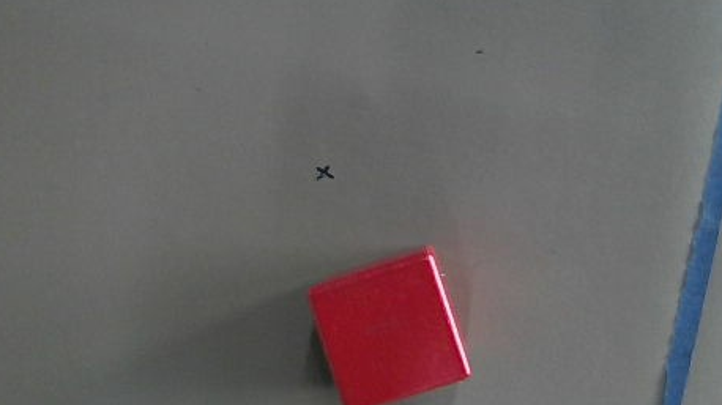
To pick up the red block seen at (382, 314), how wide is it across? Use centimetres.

A grasp on the red block seen at (382, 314) requires a jaw opening of about 4.9 cm.

